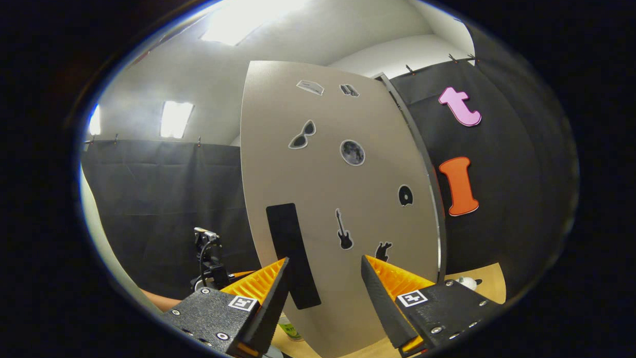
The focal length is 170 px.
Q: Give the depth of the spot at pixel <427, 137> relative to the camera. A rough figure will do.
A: 26 inches
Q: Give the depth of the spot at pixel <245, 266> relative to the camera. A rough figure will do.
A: 36 inches
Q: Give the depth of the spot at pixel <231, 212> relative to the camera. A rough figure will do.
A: 39 inches
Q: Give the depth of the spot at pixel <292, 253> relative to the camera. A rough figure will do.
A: 6 inches
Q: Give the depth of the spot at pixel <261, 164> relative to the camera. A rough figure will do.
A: 7 inches
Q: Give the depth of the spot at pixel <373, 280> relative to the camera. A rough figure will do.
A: 4 inches
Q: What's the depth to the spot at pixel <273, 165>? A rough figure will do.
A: 7 inches
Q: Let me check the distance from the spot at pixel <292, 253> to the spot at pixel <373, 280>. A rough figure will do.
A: 4 inches
